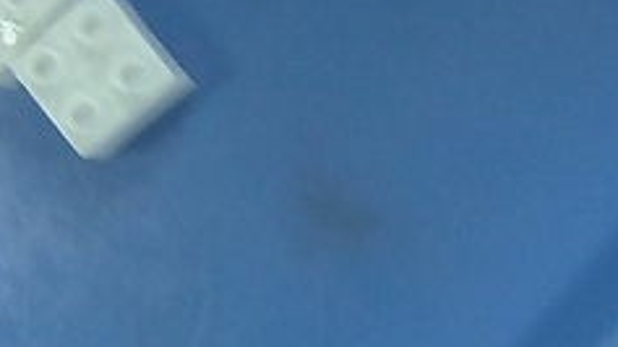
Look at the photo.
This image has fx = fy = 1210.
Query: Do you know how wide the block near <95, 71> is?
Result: 1.3in
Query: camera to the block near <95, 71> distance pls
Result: 12.2in
